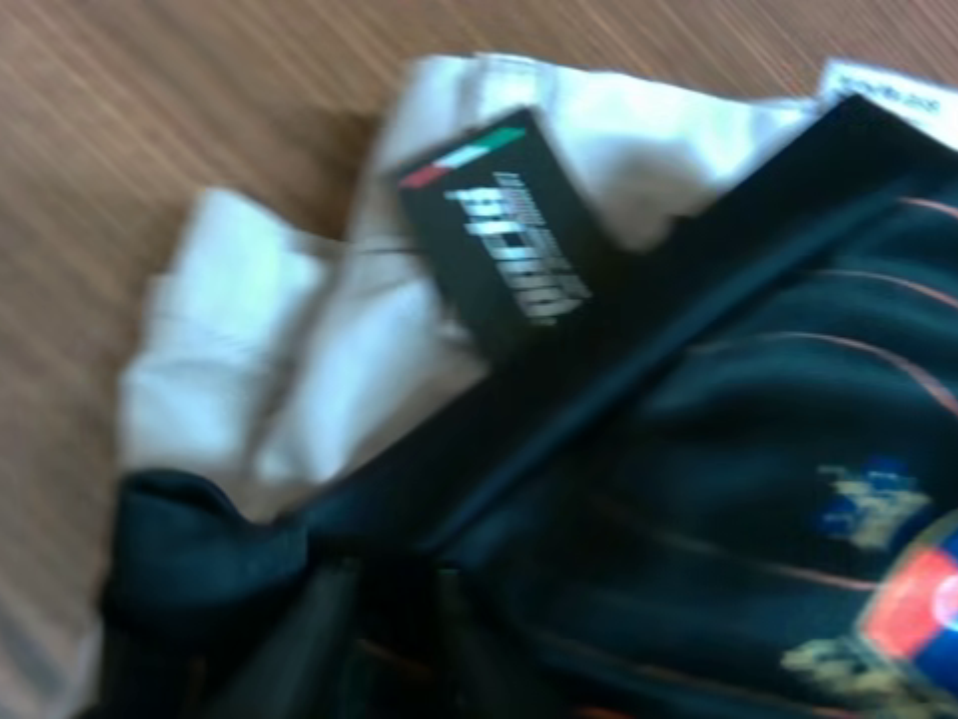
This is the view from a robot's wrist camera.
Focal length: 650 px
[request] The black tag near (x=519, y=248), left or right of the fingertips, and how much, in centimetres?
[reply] right: 2.4 centimetres
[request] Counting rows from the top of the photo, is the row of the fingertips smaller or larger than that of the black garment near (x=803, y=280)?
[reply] larger
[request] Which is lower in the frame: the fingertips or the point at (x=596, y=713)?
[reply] the point at (x=596, y=713)
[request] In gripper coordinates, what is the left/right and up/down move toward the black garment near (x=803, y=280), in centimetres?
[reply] right: 7.6 centimetres, up: 3.3 centimetres
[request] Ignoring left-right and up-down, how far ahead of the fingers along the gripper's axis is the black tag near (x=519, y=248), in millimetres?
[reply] about 50 millimetres
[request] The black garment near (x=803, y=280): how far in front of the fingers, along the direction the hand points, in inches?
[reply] about 1.7 inches
